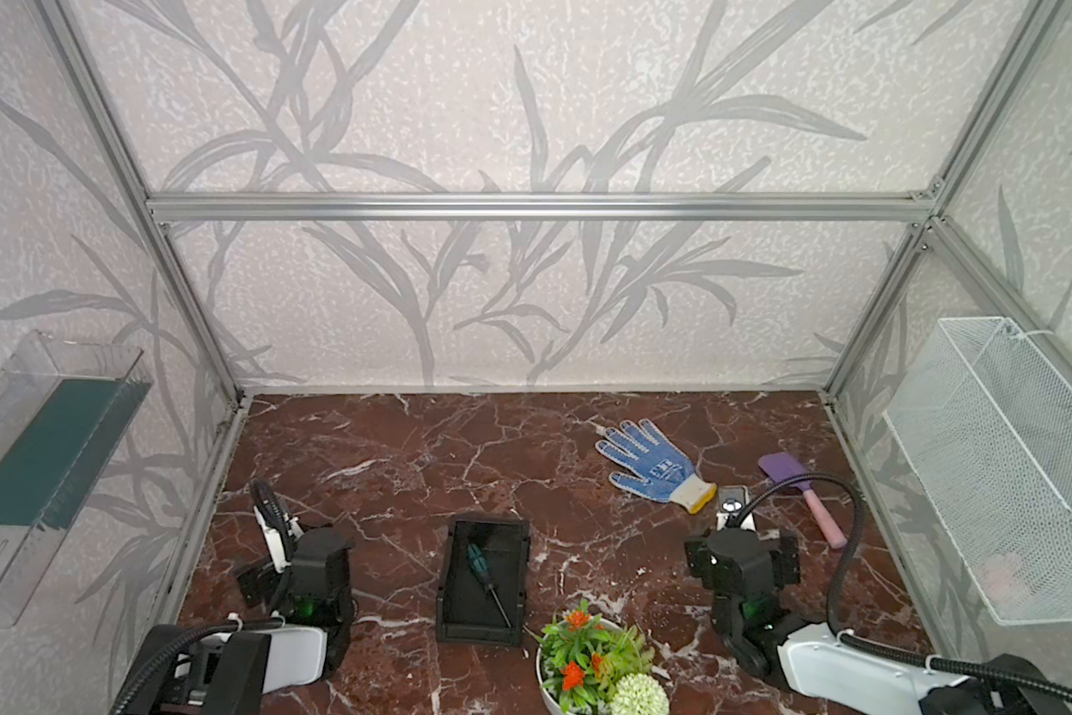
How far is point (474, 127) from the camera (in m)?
0.896
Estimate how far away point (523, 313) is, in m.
1.147
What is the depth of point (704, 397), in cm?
124.2
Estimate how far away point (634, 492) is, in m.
1.086
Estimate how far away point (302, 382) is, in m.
1.263
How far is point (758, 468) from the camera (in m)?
1.121
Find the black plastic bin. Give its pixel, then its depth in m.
(482, 594), 0.960 m
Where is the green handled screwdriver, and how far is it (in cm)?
(474, 556), 97.8 cm
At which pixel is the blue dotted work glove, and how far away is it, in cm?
(660, 474), 110.7 cm
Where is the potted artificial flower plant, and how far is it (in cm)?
(597, 671), 70.0 cm
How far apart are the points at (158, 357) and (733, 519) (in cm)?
91.8
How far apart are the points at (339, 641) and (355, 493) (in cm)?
40.5
